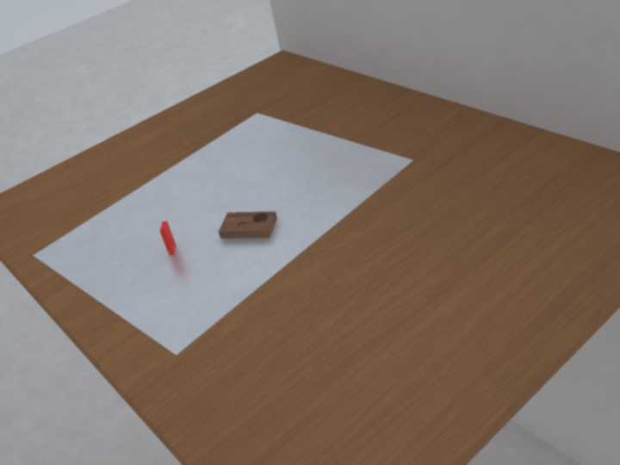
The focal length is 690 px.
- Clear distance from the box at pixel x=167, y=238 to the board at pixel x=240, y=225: 77 millimetres
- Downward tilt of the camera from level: 37 deg
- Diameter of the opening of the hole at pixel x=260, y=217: 28 millimetres
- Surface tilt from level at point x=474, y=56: 90 deg
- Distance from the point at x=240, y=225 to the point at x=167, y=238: 126 millimetres
